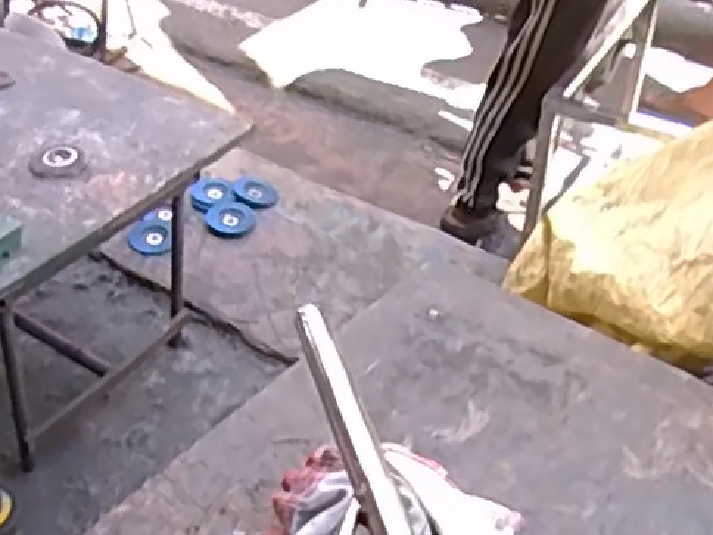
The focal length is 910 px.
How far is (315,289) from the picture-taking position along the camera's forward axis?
1711 mm

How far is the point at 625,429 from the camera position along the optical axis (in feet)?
3.044

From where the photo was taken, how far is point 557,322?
1.050m

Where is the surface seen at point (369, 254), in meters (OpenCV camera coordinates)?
(0.019, -0.028, 1.835)

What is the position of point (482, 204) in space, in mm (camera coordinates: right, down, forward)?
(264, -140, 2045)

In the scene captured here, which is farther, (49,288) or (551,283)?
(49,288)

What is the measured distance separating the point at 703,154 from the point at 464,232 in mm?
787

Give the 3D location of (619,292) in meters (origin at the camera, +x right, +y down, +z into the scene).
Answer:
(0.320, 0.029, 1.205)

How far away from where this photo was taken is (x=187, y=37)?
2.835 m

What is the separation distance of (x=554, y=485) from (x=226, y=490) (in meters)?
0.297

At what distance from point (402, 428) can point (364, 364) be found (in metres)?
0.086

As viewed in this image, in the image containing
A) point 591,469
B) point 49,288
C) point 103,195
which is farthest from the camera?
point 49,288

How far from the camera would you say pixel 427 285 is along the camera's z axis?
1084 mm

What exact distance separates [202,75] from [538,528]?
7.159ft

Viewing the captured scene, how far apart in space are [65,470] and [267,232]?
2.187 feet

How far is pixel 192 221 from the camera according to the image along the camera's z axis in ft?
6.096

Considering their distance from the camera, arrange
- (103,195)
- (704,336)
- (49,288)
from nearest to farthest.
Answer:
1. (704,336)
2. (103,195)
3. (49,288)

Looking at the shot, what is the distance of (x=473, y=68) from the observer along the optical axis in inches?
104.52

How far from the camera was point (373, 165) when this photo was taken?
2363 millimetres

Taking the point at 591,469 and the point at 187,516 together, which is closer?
the point at 187,516

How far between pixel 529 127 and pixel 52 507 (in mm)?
1113

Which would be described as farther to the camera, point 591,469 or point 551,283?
point 551,283

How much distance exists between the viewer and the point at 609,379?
3.221ft
